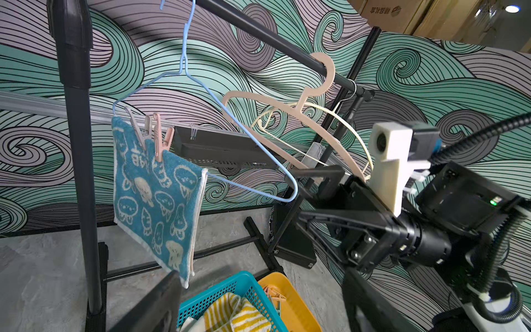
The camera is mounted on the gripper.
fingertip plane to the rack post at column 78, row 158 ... 17.5 centimeters
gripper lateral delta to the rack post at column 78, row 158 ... left: 25.5 centimeters
